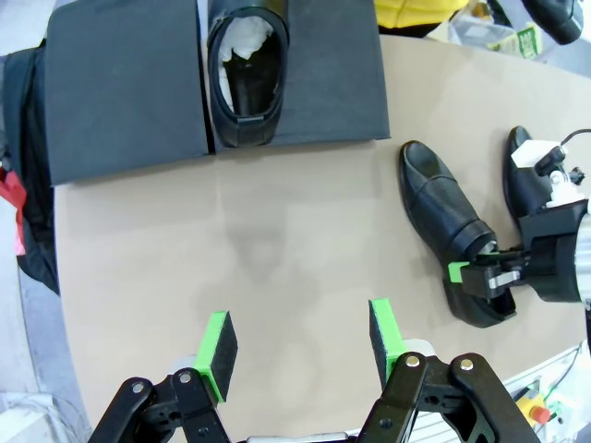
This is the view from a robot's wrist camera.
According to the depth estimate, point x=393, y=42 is 47.5 cm from the camera.
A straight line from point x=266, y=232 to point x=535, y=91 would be 58.4 cm long.
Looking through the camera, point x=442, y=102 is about 47.7 cm away.
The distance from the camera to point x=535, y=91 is 51.0 cm.
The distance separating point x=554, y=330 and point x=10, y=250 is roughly 197.3 cm.
